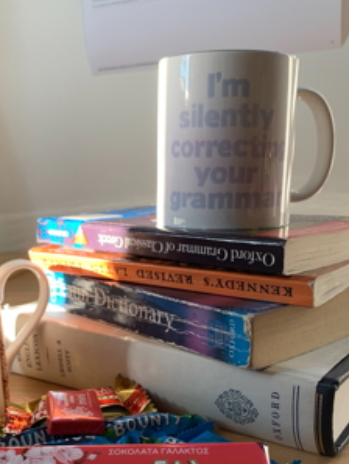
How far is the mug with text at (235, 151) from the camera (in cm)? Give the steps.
Edges: (245, 50), (245, 230)
Actual size ≈ 13.0 cm
Size in pixels = 230 - 50 = 180 px
Focal length ≈ 620 px
Distance from the camera = focal length · actual size / size in pixels = 620 · 13.0 / 180 = 44.8 cm
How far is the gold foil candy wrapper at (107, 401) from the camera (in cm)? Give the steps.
Edges: (5, 418), (148, 392)
Actual size ≈ 10.3 cm
Size in pixels = √((148 - 5)² + (418 - 392)²) = 145 px
Distance from the camera = focal length · actual size / size in pixels = 620 · 10.3 / 145 = 44.0 cm
